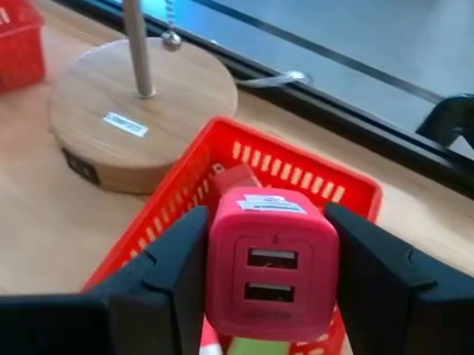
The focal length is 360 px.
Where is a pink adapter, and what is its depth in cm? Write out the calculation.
Position in the image: (273, 239)
Opposite edges: (208, 259), (337, 269)
Apparent size = sqrt((337 - 208)**2 + (269 - 259)**2) = 129 px
True size ~ 3.1 cm
Depth = focal length * true size / apparent size = 360 * 3.1 / 129 = 8.7 cm
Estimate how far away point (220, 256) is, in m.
0.083
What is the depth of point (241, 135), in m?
0.226
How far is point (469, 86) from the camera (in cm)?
186.6
